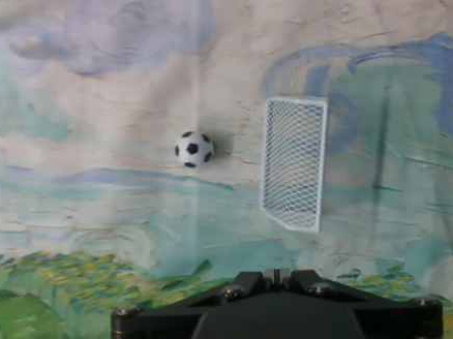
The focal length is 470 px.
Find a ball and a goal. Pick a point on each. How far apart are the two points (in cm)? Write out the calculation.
Ball: pixel (193, 148), depth ~ 42.0 cm
Goal: pixel (295, 163), depth ~ 44.4 cm
Difference in the image plane ~ 9.3 cm
Depth difference = 44.4 - 42.0 = 2.4 cm
Total distance = sqrt(difference in the image plane**2 + depth difference**2) = sqrt(9.3**2 + 2.4**2) = 9.6 cm
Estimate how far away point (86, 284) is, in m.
0.476
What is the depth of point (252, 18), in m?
0.435
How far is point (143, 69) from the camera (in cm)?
44.9
